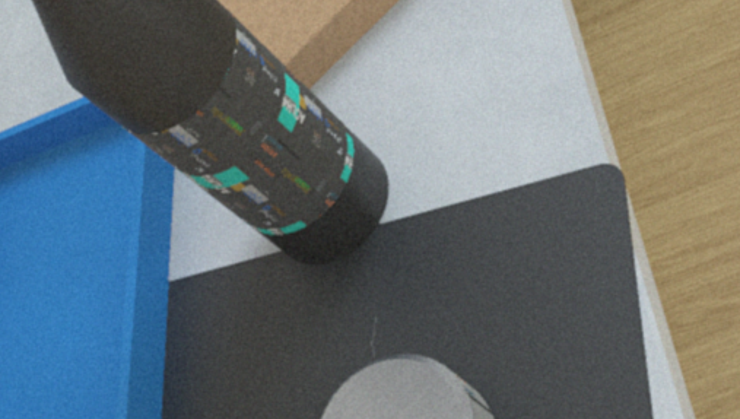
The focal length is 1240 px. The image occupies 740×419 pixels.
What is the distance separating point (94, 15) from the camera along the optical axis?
1.720 ft

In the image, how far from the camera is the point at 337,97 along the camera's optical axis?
74.2 centimetres

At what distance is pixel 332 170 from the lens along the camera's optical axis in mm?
639

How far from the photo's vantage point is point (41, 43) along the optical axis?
92.5 cm

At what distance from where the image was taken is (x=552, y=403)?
0.580m

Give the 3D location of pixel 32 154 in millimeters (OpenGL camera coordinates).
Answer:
(-238, 39, -857)

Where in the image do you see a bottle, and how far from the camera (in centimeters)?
[177,70], 54.7 centimeters

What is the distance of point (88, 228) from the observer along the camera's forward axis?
0.794m

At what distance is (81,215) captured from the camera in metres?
0.804

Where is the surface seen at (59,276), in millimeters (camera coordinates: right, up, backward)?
(-201, -43, -787)

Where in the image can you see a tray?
(44, 310)

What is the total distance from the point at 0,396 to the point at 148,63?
1.052 ft

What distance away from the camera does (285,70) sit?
0.616 metres
